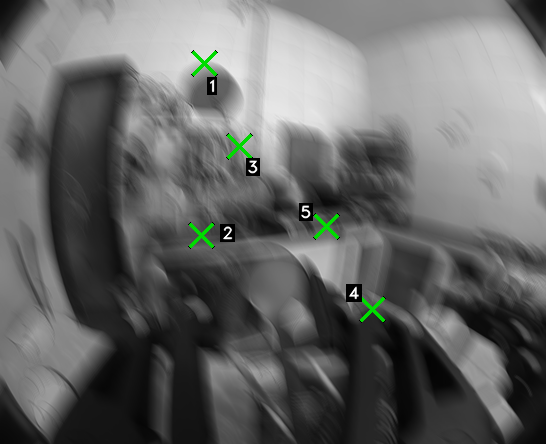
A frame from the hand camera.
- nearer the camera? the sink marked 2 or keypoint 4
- The sink marked 2 is closer to the camera.
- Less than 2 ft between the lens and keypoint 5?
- no
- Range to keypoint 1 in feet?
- 3.8 ft.
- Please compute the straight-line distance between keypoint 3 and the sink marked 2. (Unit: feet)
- Somewhere around 2.3 ft.
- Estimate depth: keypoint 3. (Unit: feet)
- 4.6 ft or so.
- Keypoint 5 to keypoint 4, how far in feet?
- I get 3.0 ft.
